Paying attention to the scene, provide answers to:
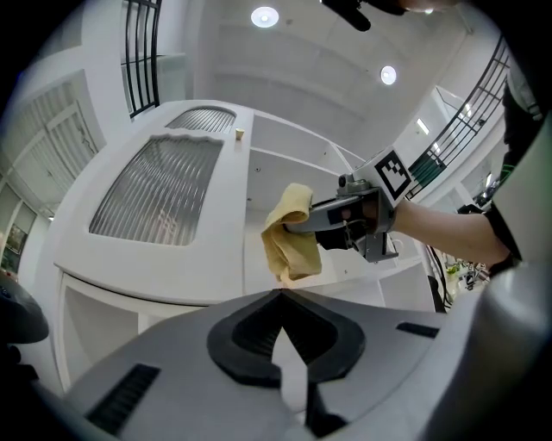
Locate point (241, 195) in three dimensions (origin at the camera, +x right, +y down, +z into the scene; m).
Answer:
(-0.054, -0.040, 0.189)

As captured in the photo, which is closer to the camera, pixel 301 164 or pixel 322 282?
pixel 301 164

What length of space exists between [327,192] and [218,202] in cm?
39.0

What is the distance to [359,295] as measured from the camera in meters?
0.469

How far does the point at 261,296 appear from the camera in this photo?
0.095m

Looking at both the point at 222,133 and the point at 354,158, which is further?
the point at 354,158

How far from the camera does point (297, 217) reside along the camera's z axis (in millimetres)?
153

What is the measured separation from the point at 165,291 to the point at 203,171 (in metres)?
0.183

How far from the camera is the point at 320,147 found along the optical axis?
59.5 centimetres

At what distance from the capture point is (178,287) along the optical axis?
10.2cm

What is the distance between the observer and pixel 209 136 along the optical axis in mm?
240

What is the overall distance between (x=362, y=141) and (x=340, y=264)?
4685 mm

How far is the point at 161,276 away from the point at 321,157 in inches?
29.73

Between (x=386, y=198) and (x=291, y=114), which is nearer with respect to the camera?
(x=386, y=198)

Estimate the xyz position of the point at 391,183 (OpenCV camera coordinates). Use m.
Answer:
(0.139, -0.049, 0.127)

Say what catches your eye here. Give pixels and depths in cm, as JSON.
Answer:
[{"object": "cloth", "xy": [289, 237], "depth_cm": 17.8}]

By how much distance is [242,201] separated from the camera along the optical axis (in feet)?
0.606

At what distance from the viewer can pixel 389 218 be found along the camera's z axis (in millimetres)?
133
